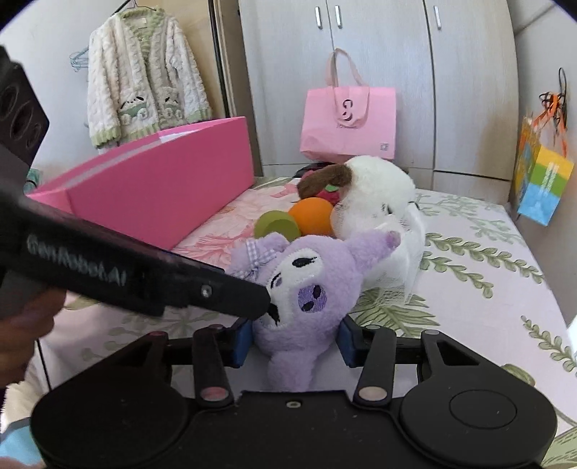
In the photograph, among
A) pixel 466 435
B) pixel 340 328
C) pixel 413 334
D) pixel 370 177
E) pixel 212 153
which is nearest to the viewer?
pixel 466 435

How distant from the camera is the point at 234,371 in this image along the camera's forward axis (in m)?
0.140

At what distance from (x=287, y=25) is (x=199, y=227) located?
0.912 m

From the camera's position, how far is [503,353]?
120 mm

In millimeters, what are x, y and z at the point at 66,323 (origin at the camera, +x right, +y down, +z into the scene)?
(-207, 62, 175)

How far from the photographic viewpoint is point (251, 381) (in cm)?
13.3

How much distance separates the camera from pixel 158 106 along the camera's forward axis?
2.835ft

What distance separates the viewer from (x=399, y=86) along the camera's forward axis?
2.398 ft

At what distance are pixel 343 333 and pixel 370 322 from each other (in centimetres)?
5.6

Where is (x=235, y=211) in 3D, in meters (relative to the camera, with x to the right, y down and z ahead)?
(-0.071, -0.055, 0.326)

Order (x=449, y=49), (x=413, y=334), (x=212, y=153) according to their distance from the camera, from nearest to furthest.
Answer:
(x=413, y=334), (x=212, y=153), (x=449, y=49)

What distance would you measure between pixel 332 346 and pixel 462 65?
992 mm

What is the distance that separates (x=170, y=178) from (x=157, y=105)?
912 millimetres

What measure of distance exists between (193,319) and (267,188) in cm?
24.9

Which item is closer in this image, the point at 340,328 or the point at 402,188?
the point at 340,328

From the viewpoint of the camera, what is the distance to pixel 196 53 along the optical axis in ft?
3.046

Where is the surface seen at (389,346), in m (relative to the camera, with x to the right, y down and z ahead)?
(0.032, 0.030, 0.081)

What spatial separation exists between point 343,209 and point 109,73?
1050mm

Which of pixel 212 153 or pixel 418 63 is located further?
pixel 418 63

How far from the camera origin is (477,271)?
0.186m

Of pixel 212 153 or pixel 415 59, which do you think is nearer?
pixel 212 153

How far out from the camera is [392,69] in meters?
0.703

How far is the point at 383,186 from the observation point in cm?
22.3
